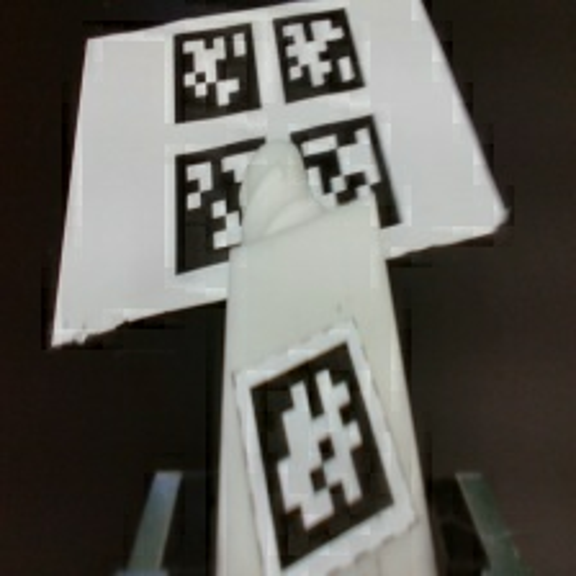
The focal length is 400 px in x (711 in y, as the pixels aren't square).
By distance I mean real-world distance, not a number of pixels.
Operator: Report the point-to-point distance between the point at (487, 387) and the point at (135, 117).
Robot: I get 192 mm.
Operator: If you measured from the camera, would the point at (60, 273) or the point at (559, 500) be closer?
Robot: That would be the point at (559, 500).
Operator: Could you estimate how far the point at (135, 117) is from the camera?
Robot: The camera is 225 mm from the point at (135, 117).
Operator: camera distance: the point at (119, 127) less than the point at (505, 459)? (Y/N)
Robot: N
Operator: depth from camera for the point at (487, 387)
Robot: Roughly 167 mm from the viewpoint.
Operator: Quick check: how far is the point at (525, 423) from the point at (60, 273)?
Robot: Close to 202 mm.
